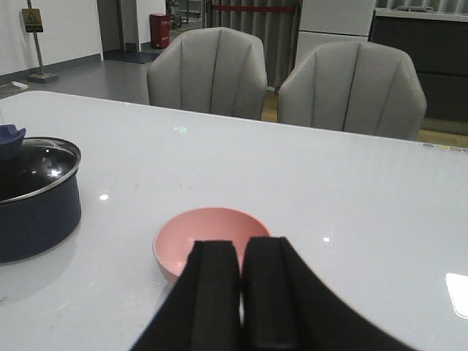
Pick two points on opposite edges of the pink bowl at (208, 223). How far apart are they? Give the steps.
Real size ~ 13.2 cm
Edges: (154, 252), (266, 228)
Apparent size = sqrt((266 - 154)**2 + (252 - 228)**2) = 115 px
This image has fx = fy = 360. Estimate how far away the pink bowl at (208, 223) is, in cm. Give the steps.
Distance = focal length * real size / apparent size = 360 * 13.2 / 115 = 41.3 cm
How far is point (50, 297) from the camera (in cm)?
39.6
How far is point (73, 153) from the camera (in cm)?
51.3
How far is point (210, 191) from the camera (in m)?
0.61
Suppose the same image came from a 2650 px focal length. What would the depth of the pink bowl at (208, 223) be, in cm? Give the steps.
Distance = focal length * real size / apparent size = 2650 * 13.2 / 115 = 304.2 cm
